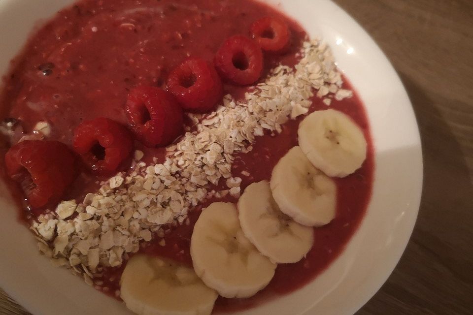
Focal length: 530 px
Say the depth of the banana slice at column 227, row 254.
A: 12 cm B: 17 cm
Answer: B: 17 cm
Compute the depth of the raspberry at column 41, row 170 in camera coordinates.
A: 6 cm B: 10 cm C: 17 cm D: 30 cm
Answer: C: 17 cm
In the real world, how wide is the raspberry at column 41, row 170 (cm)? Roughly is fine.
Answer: 2 cm
